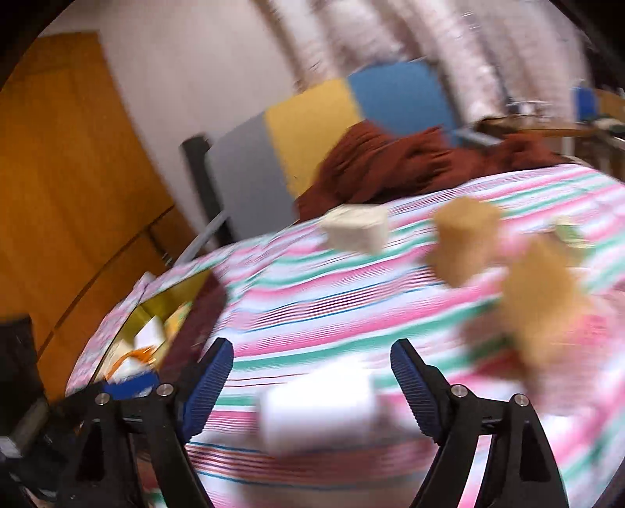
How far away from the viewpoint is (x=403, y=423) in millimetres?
137

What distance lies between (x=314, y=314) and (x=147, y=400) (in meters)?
0.216

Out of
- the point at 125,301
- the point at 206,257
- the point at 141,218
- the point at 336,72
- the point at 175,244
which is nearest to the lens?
the point at 206,257

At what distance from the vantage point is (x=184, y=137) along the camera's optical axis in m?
1.105

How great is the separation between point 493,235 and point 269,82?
1231 millimetres

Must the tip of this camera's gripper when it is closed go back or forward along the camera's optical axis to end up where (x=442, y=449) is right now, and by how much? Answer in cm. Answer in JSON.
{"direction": "back", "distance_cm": 8.3}

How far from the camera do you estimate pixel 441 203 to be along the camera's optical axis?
0.342m

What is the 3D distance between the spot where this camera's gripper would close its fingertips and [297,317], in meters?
0.145

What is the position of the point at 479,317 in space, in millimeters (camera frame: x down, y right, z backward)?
(39, 151, -175)

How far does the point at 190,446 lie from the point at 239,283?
0.270 meters

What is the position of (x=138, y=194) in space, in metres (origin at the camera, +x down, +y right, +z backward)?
(-0.462, -1.002, -1.073)

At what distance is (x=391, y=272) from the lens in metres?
0.273

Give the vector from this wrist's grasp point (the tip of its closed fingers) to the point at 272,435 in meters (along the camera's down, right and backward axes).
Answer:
(0.096, -0.033, -0.035)

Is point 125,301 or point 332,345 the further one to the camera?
point 125,301

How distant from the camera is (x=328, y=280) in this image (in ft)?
1.010

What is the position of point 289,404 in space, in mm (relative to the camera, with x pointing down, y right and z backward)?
(98, -17, -163)

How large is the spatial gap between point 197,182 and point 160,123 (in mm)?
536

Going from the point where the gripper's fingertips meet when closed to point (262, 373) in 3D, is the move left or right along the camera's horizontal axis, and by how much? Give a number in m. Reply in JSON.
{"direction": "left", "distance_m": 0.050}

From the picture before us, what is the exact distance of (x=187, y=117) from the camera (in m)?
1.025

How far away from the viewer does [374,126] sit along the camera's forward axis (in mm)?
433

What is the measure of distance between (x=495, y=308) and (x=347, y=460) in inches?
7.04

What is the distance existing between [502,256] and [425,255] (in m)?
0.097

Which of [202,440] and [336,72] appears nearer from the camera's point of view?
[202,440]

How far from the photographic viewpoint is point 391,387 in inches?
6.49

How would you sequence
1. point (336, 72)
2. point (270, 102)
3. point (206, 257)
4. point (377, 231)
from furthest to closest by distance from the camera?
point (270, 102)
point (336, 72)
point (206, 257)
point (377, 231)

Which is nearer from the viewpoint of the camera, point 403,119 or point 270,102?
point 403,119

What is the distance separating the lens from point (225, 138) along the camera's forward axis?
0.944 metres
